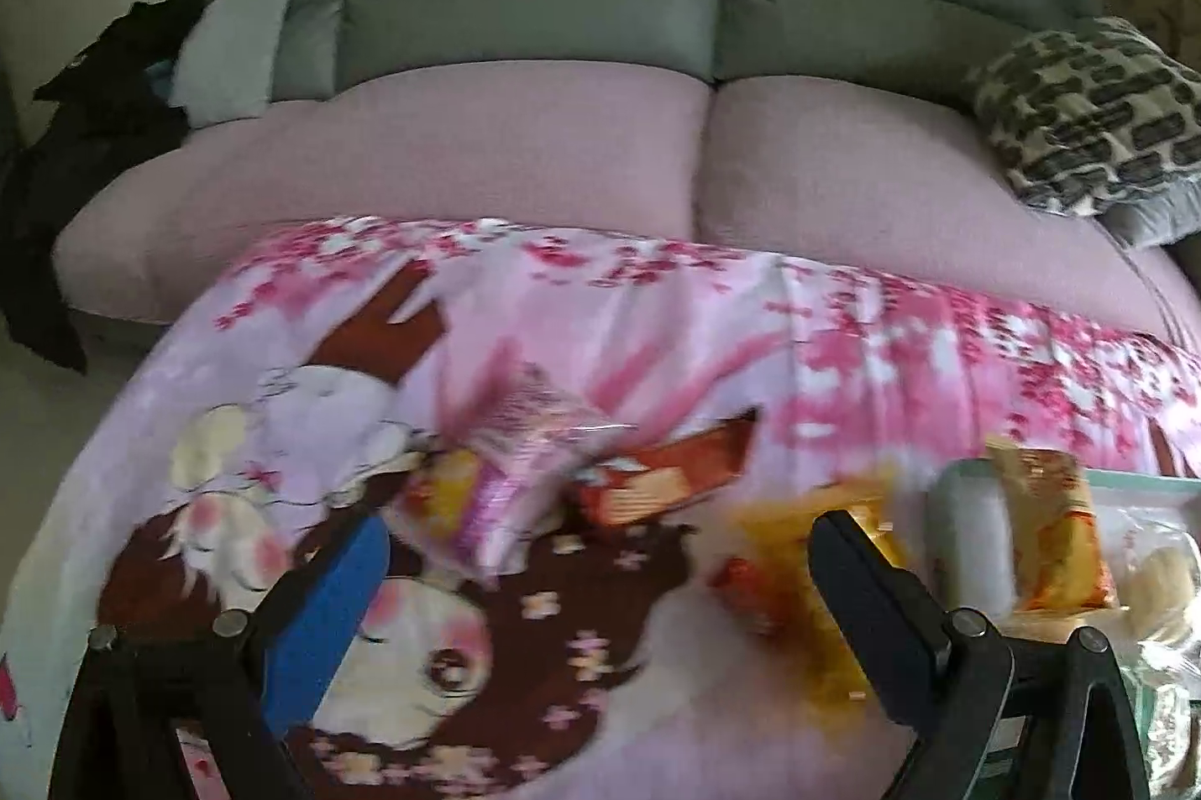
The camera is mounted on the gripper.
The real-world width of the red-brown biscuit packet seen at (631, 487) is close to 2.5 centimeters.
